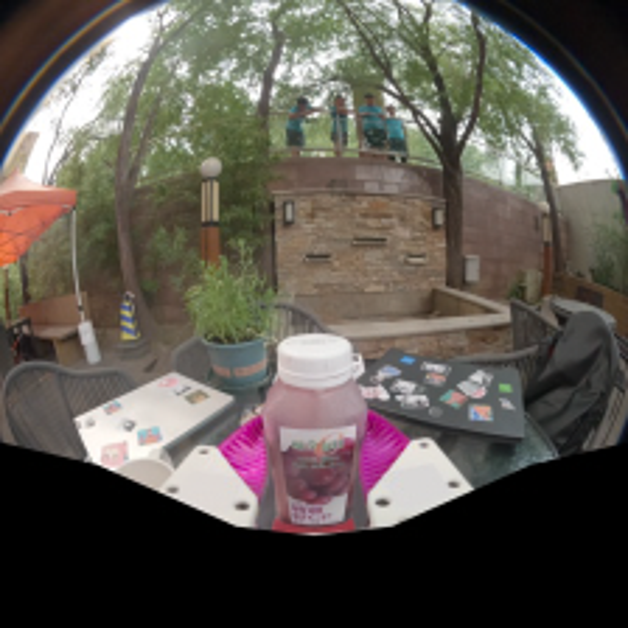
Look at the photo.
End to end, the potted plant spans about 25.5 cm.
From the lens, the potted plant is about 44.9 cm away.
